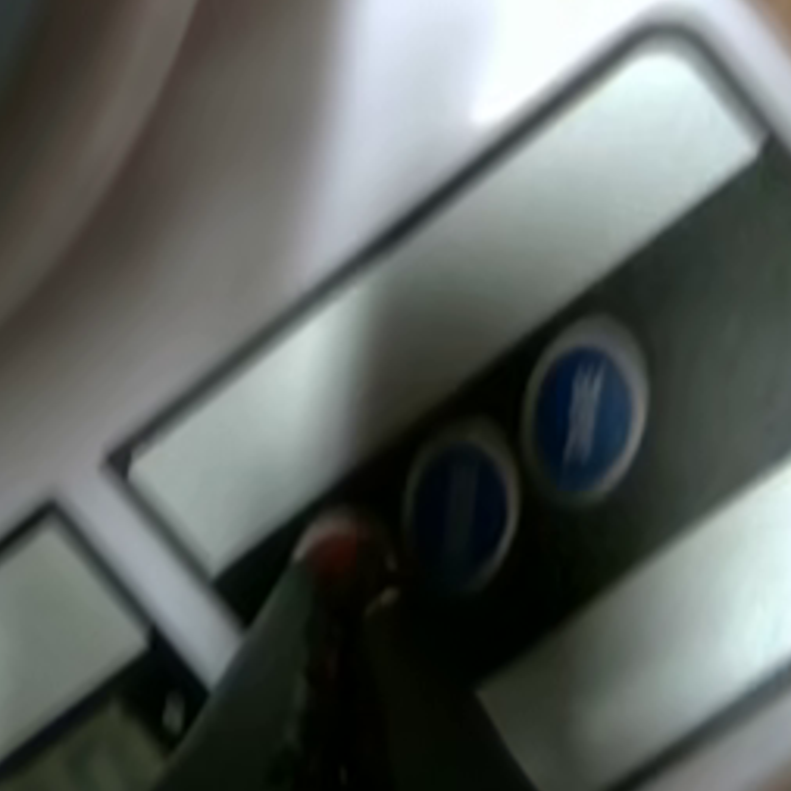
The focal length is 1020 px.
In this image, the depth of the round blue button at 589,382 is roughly 9.2cm.
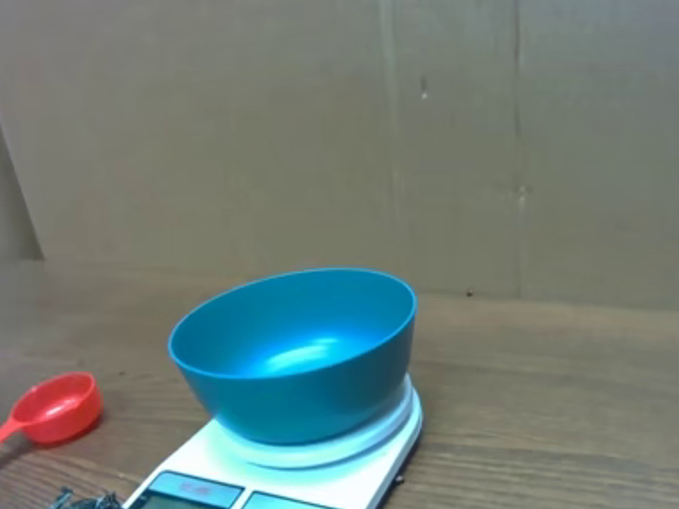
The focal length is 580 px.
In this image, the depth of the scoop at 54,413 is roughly 45.7cm.
